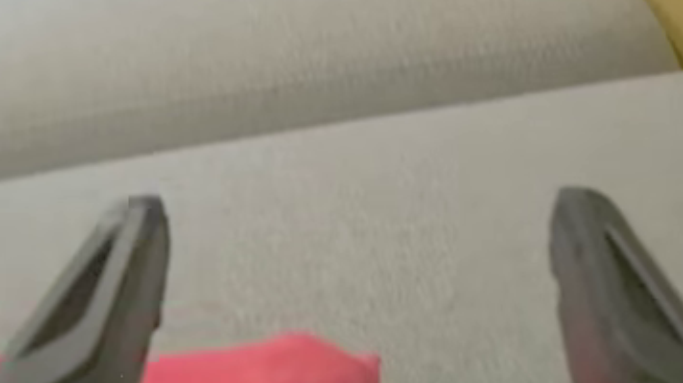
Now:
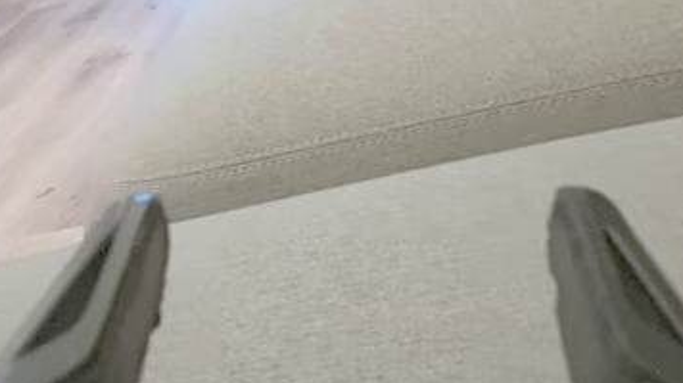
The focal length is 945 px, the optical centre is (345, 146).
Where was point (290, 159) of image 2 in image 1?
[63, 130]
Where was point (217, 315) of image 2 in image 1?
out of view
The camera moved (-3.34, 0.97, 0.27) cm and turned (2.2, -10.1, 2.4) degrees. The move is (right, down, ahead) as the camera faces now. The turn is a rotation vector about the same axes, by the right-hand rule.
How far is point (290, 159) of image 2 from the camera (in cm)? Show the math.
Match in image 1: (63, 130)
Lens distortion: small
With the camera's turn undone = (63, 130) rotated by (-2.2, 10.1, -2.4) degrees = (237, 174)
Parallax in x = 237 - 290 = -53 px
Pixels from centre = 237 - 345 = -108 px
Depth = (focal length × move right - pixels from centre × move ahead) / parallax = (945 × (-3.34) - (-108) × 0.27) / (-53) = (-3156.3 - (-29.16)) / (-53) = -3127.14 / (-53) = 59.0 cm
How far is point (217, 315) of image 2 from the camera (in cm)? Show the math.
Match in image 1: out of view, so can't triangulate
Depth ≈ 35.0 cm
